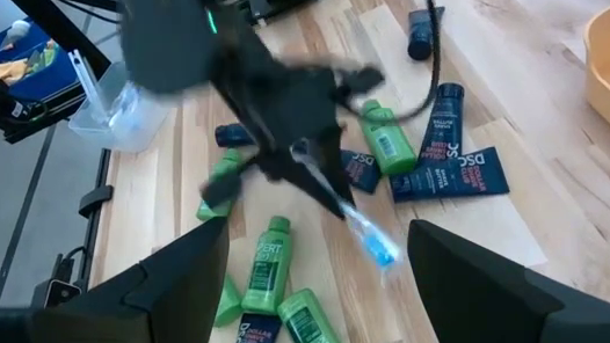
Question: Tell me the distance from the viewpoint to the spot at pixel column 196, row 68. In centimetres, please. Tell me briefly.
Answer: Roughly 22.4 centimeters from the viewpoint.

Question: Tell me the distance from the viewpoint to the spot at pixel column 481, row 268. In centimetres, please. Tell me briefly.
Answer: Roughly 7.7 centimeters from the viewpoint.

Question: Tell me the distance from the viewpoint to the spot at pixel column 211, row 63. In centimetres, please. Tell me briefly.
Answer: Roughly 22.9 centimeters from the viewpoint.

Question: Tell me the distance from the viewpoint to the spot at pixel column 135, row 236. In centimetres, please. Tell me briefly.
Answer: Roughly 49.0 centimeters from the viewpoint.

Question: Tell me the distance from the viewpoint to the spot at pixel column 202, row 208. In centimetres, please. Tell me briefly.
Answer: Roughly 44.0 centimeters from the viewpoint.

